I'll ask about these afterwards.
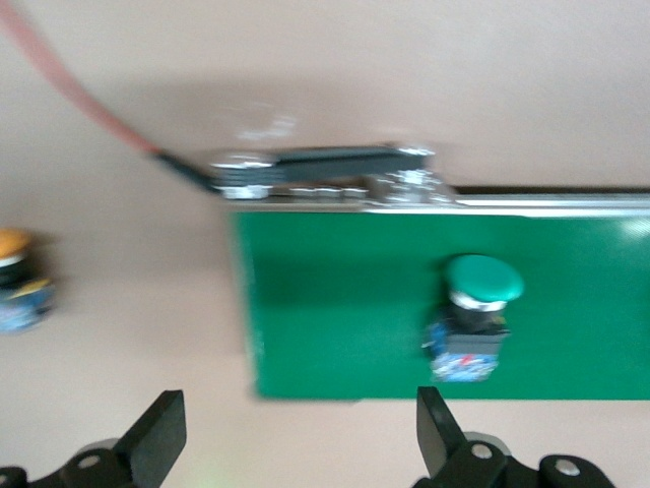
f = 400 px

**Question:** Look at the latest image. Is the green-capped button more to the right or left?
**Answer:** right

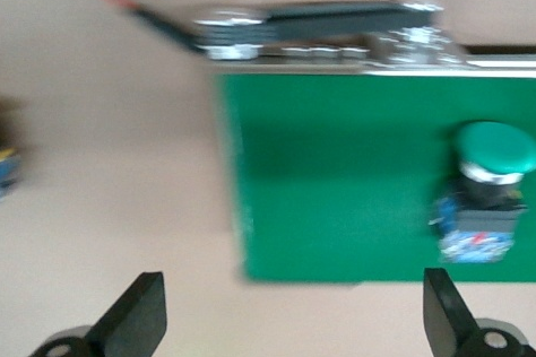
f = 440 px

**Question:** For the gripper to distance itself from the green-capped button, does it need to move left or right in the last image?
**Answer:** left

